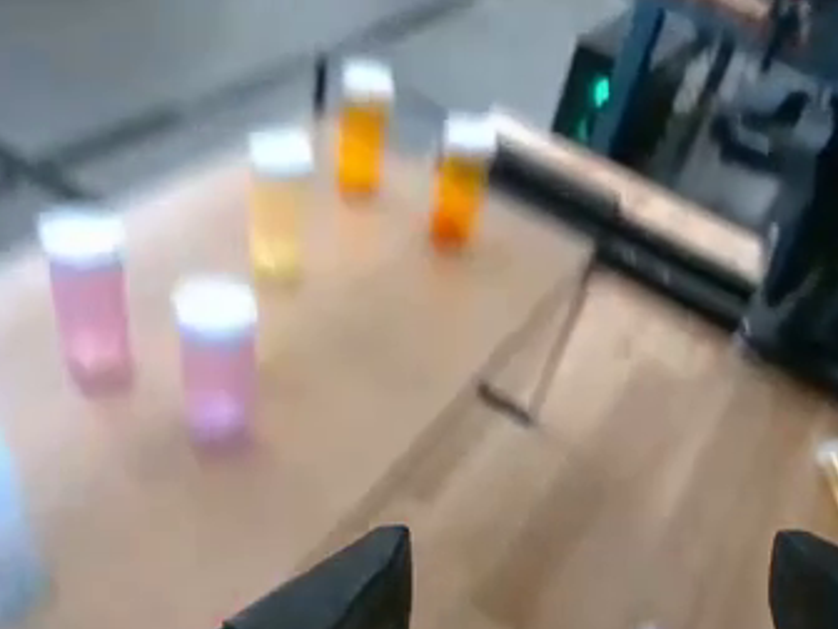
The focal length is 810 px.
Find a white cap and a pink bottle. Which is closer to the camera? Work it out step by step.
White cap: at (275, 146), depth ≈ 34.5 cm
Pink bottle: at (76, 230), depth ≈ 27.7 cm
Comparison: 27.7 < 34.5
Answer: pink bottle
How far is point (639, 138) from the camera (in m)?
2.075
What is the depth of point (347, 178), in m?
0.445
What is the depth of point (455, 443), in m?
0.539
